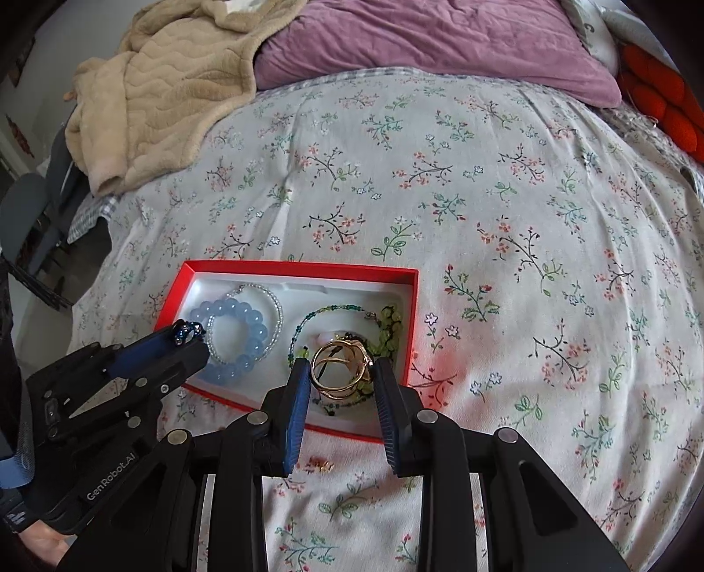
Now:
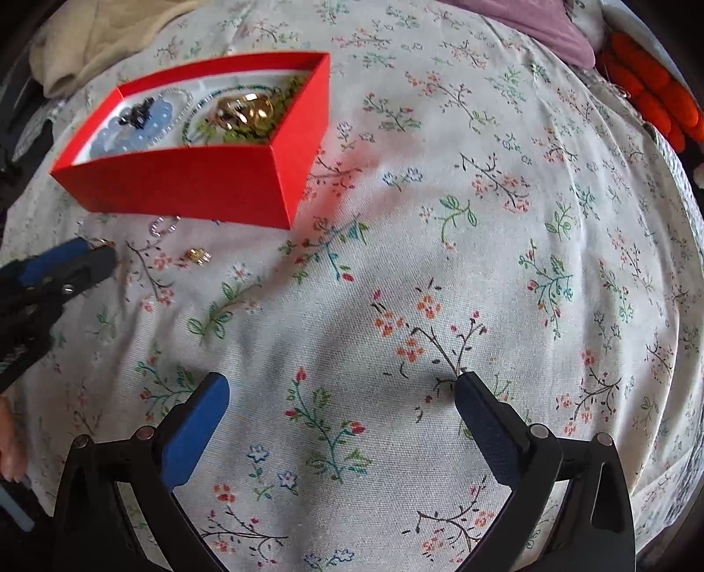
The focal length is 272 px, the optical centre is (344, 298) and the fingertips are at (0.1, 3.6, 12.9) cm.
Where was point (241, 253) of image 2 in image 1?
[360, 463]
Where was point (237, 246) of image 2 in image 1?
[356, 457]
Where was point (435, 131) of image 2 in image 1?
[512, 313]
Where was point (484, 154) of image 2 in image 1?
[553, 324]
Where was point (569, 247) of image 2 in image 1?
[618, 397]
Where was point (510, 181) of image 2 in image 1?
[574, 350]
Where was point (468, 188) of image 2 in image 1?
[539, 376]
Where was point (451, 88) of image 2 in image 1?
[521, 239]
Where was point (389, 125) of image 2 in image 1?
[471, 312]
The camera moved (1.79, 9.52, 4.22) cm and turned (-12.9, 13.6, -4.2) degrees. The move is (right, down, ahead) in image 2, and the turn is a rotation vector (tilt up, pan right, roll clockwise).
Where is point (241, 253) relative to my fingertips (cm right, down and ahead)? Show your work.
Match in image 1: (360, 463)
Lens distortion: too large to triangulate
Depth by eye ≈ 13.5 cm
Right of the camera ≈ -5.5 cm
Down from the camera ≈ -2.4 cm
From the fingertips = (right, down, depth) − fingertips = (-5.5, -2.4, 13.5) − (0.1, 3.6, 12.9) = (-5.6, -6.0, 0.6) cm
Is that point where the fingertips would close? no
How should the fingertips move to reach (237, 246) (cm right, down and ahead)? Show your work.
Match in image 1: (356, 457)
Lens distortion: too large to triangulate
Depth by eye ≈ 13.6 cm
Right of the camera ≈ -5.7 cm
Down from the camera ≈ -2.8 cm
From the fingertips = (right, down, depth) − fingertips = (-5.7, -2.8, 13.6) − (0.1, 3.6, 12.9) = (-5.8, -6.4, 0.7) cm
Is that point where the fingertips would close? no
